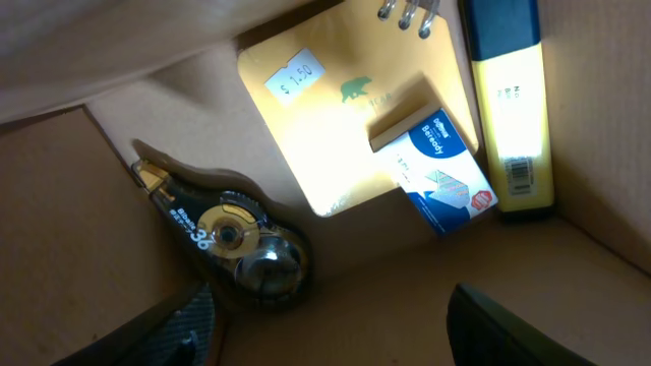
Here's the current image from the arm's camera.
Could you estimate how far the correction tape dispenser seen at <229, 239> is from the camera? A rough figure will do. Around 15 centimeters.
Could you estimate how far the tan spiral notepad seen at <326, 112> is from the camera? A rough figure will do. Around 13 centimeters.
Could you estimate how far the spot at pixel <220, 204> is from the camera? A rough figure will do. Around 15 centimeters.
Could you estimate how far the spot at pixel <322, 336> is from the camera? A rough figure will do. Around 15 centimeters.
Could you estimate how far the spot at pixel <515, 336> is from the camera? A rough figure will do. Around 6 centimeters.
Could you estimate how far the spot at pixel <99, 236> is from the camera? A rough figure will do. Around 12 centimeters.
